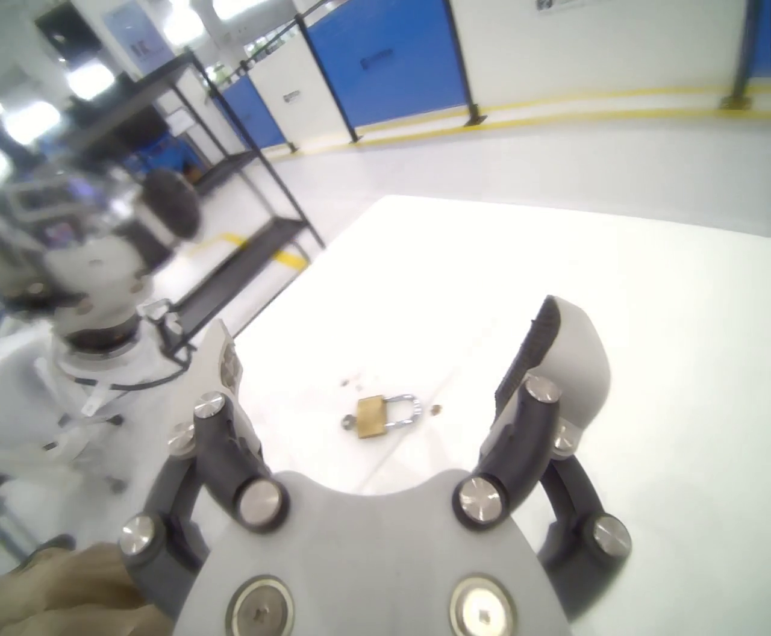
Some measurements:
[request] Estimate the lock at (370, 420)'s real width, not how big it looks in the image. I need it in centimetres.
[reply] around 4.2 cm
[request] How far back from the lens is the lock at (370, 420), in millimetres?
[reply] around 334 mm
